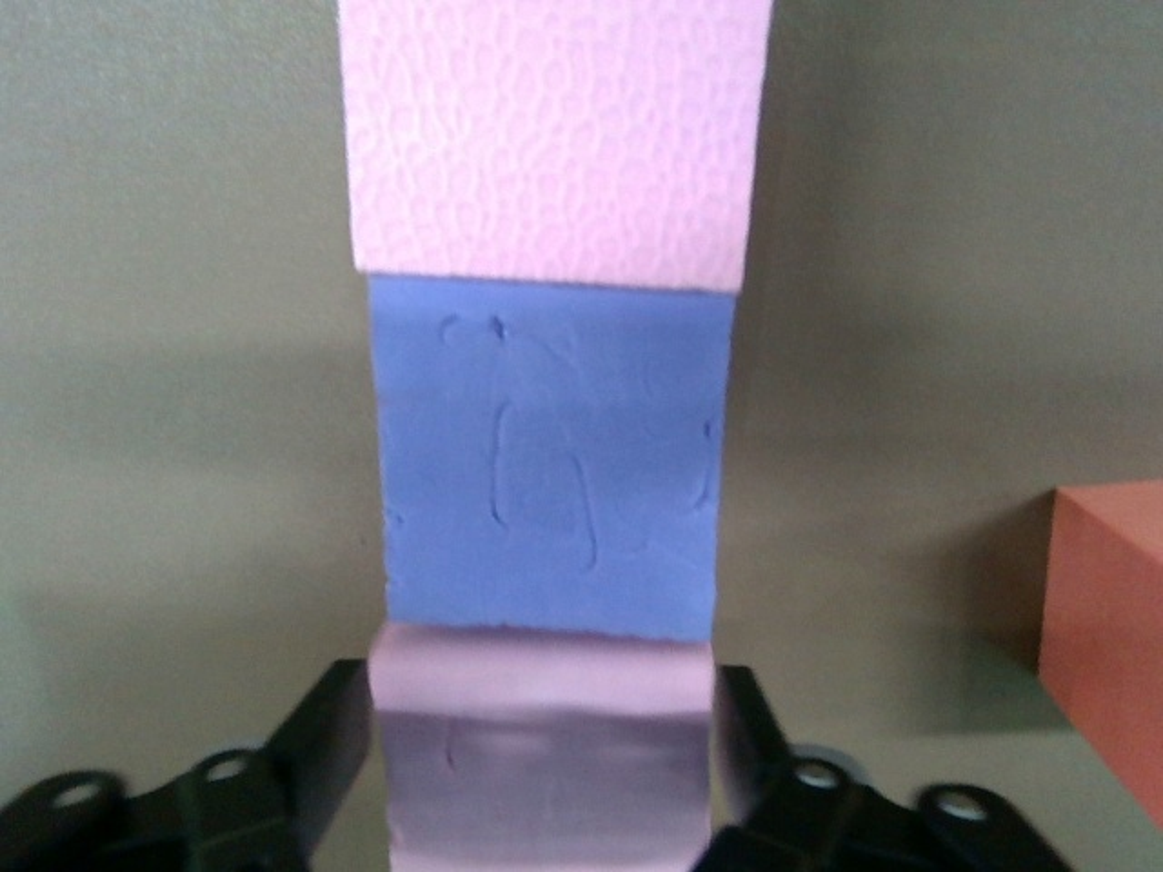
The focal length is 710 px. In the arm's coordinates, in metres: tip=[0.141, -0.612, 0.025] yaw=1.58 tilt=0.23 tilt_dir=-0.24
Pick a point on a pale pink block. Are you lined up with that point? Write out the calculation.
Pale pink block: pixel (538, 763)
Where the gripper would land: (542, 710)
Error right in the image: about 0.003 m
Error up in the image: about 0.013 m, after correcting for the viewing angle (in raw pixels, the point is below the landing spot)
Image right, in the arm's axes = (cos(yaw), sin(yaw)) = (cos(1.58), sin(1.58)) = (-0.009, 1.000)
Image up, in the arm's axes = (-sin(yaw), cos(yaw)) = (-1.000, -0.009)
Move = error right * image right + error up * image up = 0.003 * (-0.009, 1.000) + 0.013 * (-1.000, -0.009) = (-0.013, 0.003) m
Target = tip + move = (0.141, -0.612) + (-0.013, 0.003) = (0.128, -0.609) m
Distance to move = sqrt((-0.013)^2 + 0.003^2) = 0.013 m
Lined up (within 0.02 m)? 0.013 < 0.02, so yes
